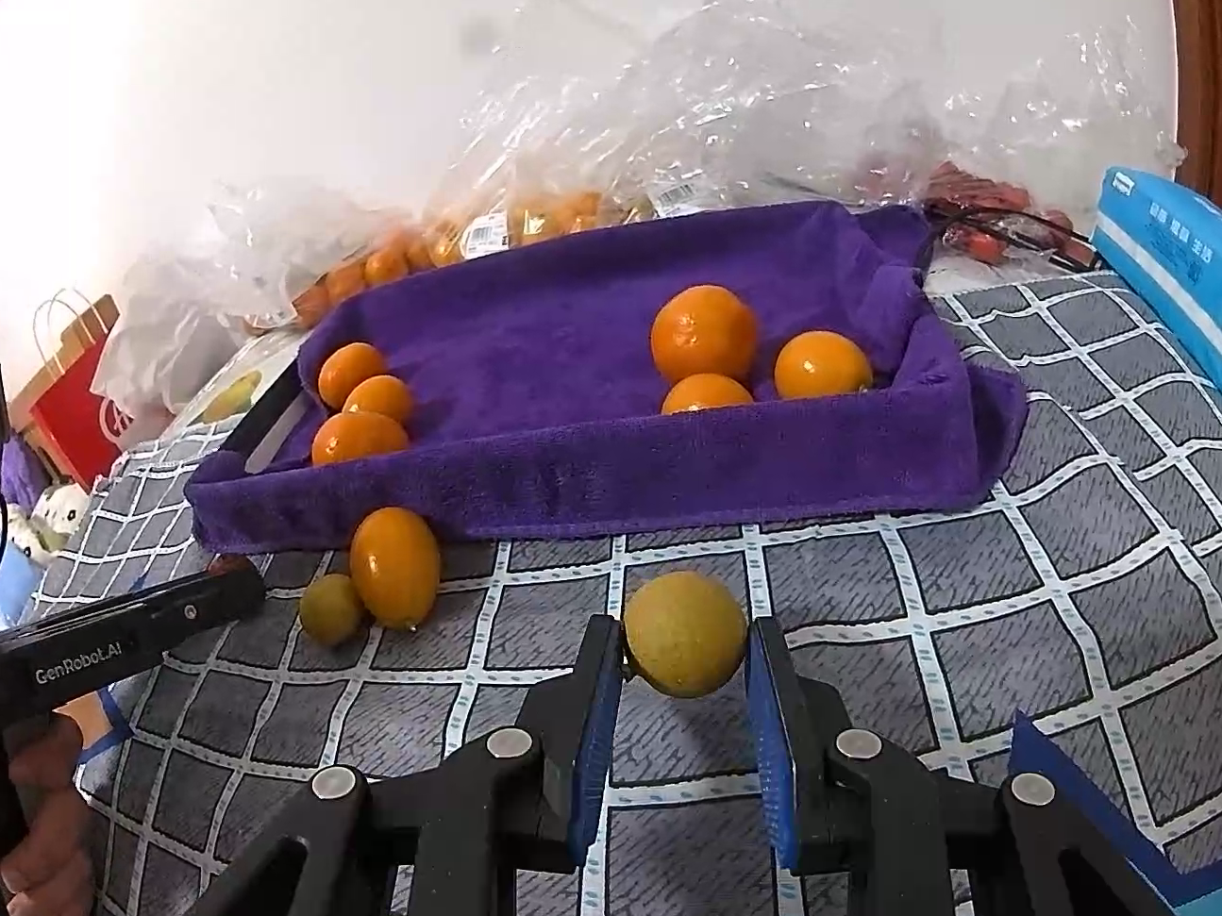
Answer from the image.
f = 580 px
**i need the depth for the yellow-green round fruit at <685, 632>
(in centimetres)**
10.8 cm

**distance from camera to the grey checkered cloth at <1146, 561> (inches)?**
5.0 in

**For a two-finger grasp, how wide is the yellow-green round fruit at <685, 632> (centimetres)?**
2.4 cm

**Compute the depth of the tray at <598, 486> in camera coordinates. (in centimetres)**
17.8 cm

